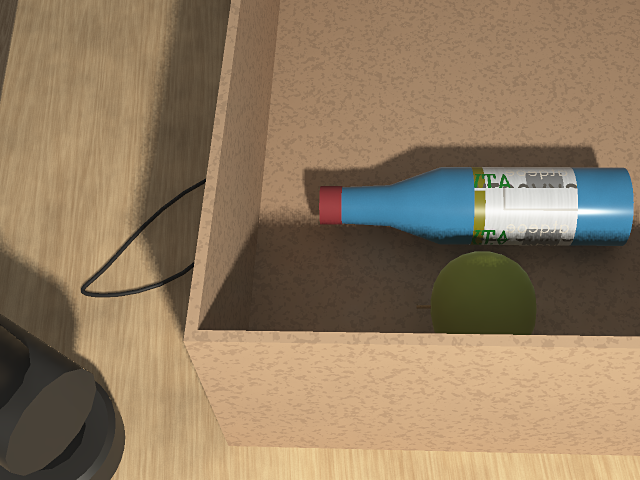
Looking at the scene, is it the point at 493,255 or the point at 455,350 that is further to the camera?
the point at 493,255

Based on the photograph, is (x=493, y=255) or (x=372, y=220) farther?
(x=372, y=220)

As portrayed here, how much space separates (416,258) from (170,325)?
7.81 inches

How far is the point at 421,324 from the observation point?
0.640 meters

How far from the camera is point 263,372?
48.8cm

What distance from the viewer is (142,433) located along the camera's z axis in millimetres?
609

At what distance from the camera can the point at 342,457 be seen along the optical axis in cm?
59.2

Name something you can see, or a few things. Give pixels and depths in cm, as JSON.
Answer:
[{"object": "bottle", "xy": [495, 206], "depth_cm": 62.8}]

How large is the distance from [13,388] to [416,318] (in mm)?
298

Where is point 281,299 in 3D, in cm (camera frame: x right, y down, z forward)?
(-3.0, 4.6, 65.8)

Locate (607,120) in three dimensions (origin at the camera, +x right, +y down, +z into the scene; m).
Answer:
(0.248, -0.103, 0.735)

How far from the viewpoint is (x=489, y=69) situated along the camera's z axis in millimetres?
774

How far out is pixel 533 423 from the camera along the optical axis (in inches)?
21.20

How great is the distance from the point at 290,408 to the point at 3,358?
17.5 cm

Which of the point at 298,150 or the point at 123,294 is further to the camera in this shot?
the point at 298,150

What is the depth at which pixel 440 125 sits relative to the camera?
2.434 feet

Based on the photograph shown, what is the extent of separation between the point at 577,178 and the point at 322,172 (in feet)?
0.687

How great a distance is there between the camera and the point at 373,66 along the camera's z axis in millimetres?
783
